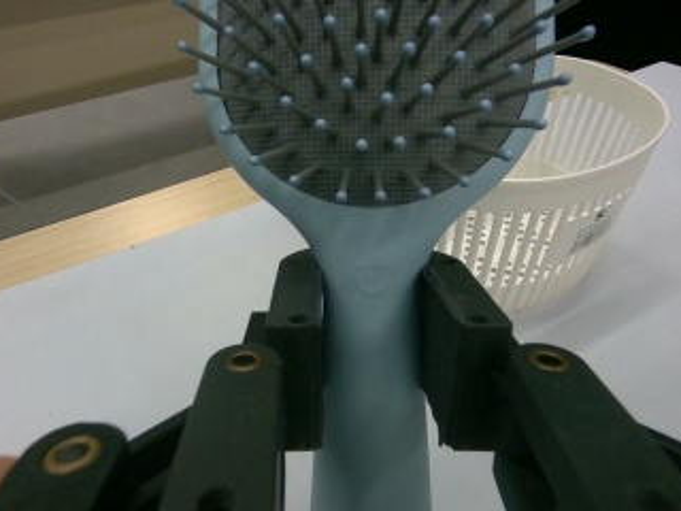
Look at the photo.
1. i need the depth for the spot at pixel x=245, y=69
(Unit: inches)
3.2
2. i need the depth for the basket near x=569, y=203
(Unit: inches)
8.3
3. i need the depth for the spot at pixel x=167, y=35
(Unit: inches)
54.2
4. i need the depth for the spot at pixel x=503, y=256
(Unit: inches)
9.0
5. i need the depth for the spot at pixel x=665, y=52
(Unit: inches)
31.9
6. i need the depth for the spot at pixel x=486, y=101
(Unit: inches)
3.2
